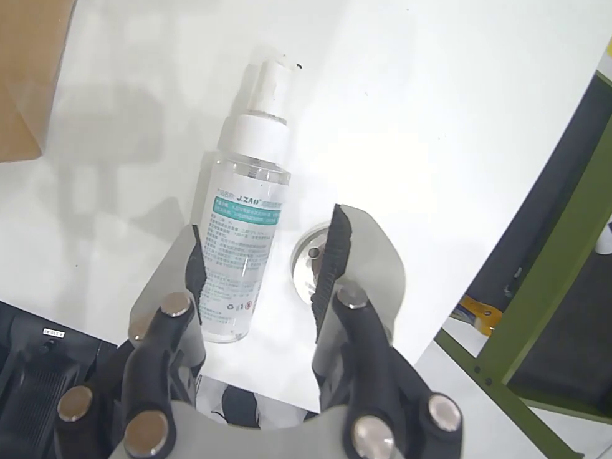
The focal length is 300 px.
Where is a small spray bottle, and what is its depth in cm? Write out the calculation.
Location: (248, 182)
Opposite edges: (208, 191), (280, 211)
Size in pixels = √((280 − 208)² + (211 − 191)²) = 75 px
True size ≈ 3.6 cm
Depth = focal length × true size / size in pixels = 300 × 3.6 / 75 = 14.4 cm
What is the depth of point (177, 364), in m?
0.08
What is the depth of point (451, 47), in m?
0.16
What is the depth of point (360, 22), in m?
0.15
